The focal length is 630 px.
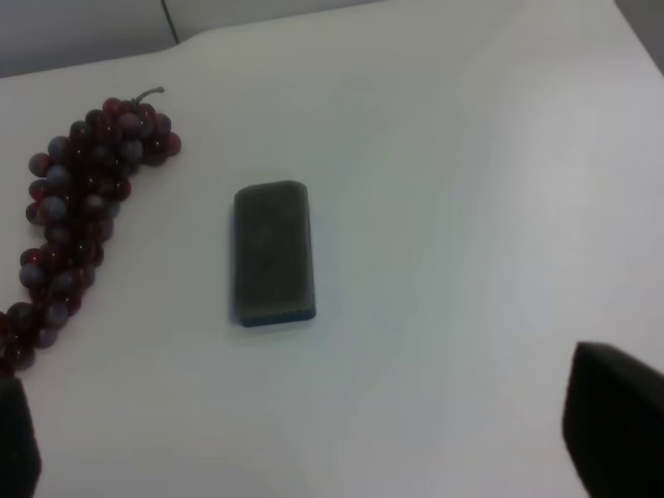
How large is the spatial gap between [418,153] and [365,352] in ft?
0.562

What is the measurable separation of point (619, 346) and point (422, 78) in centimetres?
27.0

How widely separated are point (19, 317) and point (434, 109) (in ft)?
1.103

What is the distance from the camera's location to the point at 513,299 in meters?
0.410

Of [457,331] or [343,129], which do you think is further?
[343,129]

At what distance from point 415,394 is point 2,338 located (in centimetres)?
26.0

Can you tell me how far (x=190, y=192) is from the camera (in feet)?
1.596

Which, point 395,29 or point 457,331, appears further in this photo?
point 395,29

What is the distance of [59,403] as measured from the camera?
400 millimetres

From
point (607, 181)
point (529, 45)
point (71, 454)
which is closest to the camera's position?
point (71, 454)

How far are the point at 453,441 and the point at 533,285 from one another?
11.7cm

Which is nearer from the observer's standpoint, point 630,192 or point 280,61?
point 630,192

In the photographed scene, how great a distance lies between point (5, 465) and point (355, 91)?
0.466 m

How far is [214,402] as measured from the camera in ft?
1.279

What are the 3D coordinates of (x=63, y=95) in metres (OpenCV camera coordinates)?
(-0.240, -0.146, 0.562)

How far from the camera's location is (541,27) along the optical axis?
552 millimetres

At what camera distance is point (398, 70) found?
541 millimetres

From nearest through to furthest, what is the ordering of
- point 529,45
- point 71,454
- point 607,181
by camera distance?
point 71,454
point 607,181
point 529,45

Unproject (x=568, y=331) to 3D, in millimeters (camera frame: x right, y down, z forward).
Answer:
(141, 42, 394)

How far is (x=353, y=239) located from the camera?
0.448 meters

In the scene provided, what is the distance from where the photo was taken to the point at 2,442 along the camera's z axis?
10.4 centimetres

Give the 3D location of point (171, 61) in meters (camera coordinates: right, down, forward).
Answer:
(-0.149, -0.180, 0.574)

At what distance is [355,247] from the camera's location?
1.456 ft
